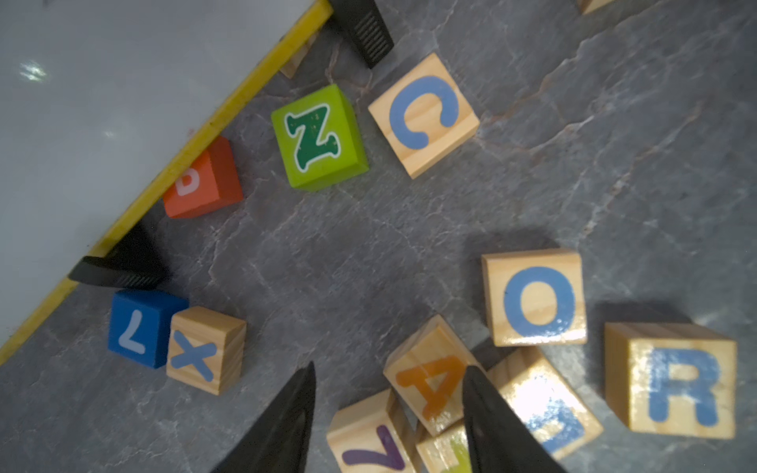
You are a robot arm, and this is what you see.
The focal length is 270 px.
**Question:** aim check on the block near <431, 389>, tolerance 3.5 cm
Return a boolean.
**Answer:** true

